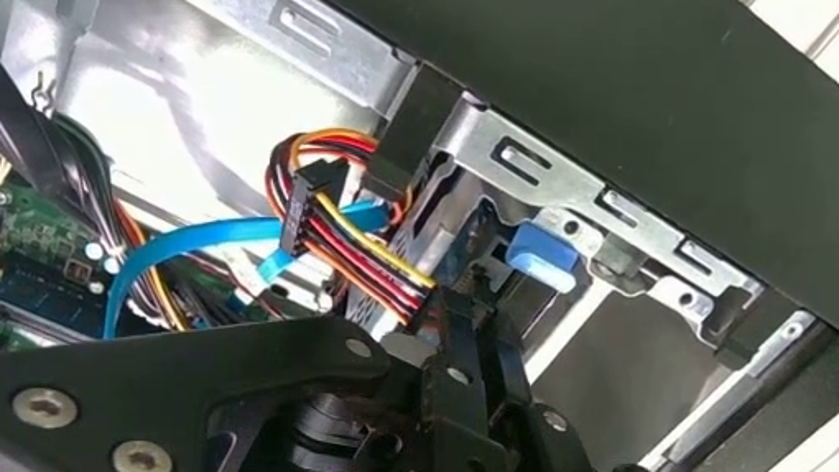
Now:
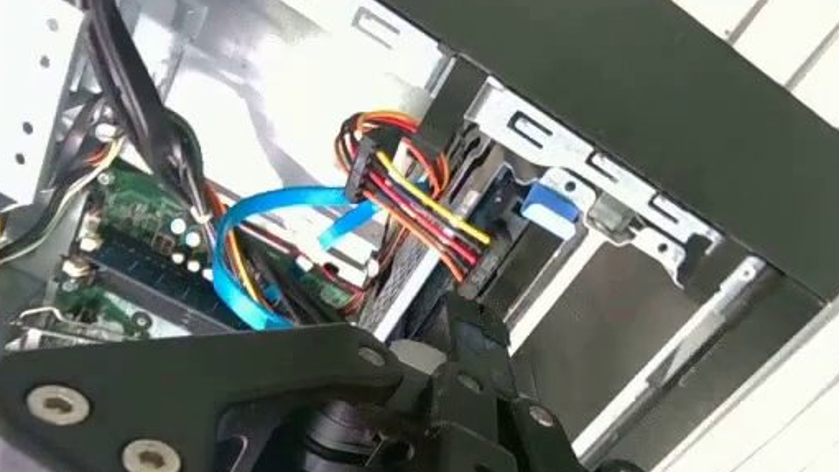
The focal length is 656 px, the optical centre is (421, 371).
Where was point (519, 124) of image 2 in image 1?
[506, 154]
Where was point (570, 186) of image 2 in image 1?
[570, 227]
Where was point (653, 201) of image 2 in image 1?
[681, 248]
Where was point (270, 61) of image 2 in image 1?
[193, 57]
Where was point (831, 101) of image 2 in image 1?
hidden
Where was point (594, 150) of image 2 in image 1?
[606, 187]
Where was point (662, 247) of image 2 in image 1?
[685, 298]
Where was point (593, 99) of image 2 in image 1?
[607, 122]
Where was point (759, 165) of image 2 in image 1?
[820, 202]
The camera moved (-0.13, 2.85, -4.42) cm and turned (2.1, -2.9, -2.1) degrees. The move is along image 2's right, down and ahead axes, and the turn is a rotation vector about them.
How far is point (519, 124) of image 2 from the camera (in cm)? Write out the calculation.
Match in image 1: (506, 154)
Lens distortion: small
Without the rotation = (506, 154) rotated by (-2.1, 2.9, 2.1) degrees = (546, 183)
Parallax in y = 183 - 124 = 59 px
Pixels from centre = 183 - 371 = -188 px
Depth = (focal length · move down - pixels from centre · move ahead) / parallax = (656 · 2.85 - (-188) · (-4.42)) / 59 = (1869.6 - 830.96) / 59 = 1038.64 / 59 = 17.6 cm
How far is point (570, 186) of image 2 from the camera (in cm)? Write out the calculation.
Match in image 1: (570, 227)
Lens distortion: small
Without the rotation = (570, 227) rotated by (-2.1, 2.9, 2.1) degrees = (609, 256)
Parallax in y = 256 - 186 = 70 px
Pixels from centre = 256 - 371 = -115 px
Depth = (focal length · move down - pixels from centre · move ahead) / parallax = (656 · 2.85 - (-115) · (-4.42)) / 70 = (1869.6 - 508.3) / 70 = 1361.3 / 70 = 19.4 cm
